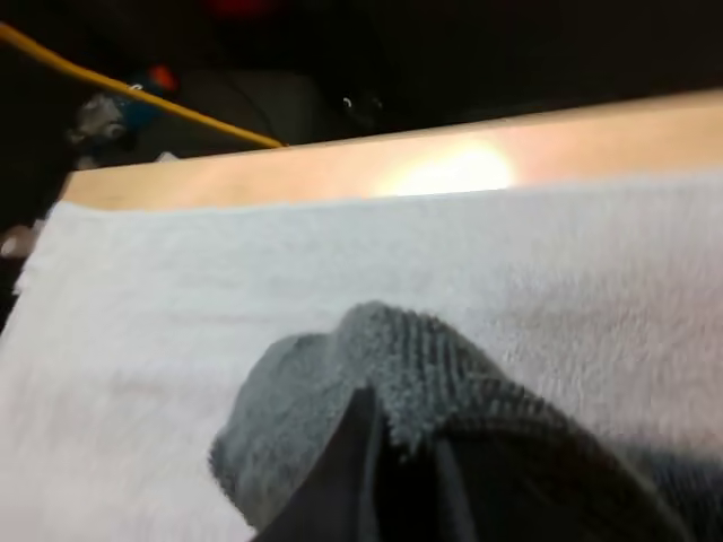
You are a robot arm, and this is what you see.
Query: Compute the depth of point (1, 470) in camera coordinates. [millimetres]
Result: Approximately 400 mm.
